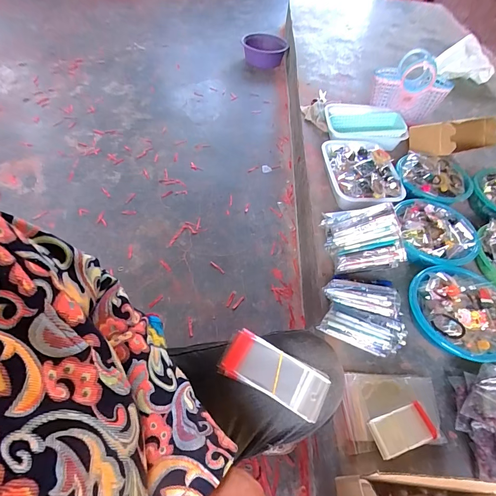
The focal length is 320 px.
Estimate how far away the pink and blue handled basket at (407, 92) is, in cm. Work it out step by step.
Opposite edges: (371, 105), (434, 58)
True span ≈ 28.6 cm
Apparent span = √((434 - 371)² + (105 - 58)²) = 79 px
Distance from the camera = focal length × true span / apparent span = 320 × 28.6 / 79 = 115.8 cm
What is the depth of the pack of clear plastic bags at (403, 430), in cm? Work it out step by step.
Opposite edges: (375, 442), (430, 418)
True span ≈ 11.4 cm
Apparent span = √((430 - 375)² + (442 - 418)²) = 60 px
Distance from the camera = focal length × true span / apparent span = 320 × 11.4 / 60 = 60.8 cm
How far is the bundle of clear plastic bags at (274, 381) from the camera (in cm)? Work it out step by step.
Opposite edges: (227, 348), (324, 403)
True span ≈ 13.3 cm
Apparent span = √((324 - 227)² + (403 - 348)²) = 112 px
Distance from the camera = focal length × true span / apparent span = 320 × 13.3 / 112 = 38.0 cm
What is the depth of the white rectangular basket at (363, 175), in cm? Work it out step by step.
Opposite edges: (322, 143), (403, 199)
True span ≈ 30.5 cm
Apparent span = √((403 - 322)² + (199 - 143)²) = 98 px
Distance from the camera = focal length × true span / apparent span = 320 × 30.5 / 98 = 99.6 cm
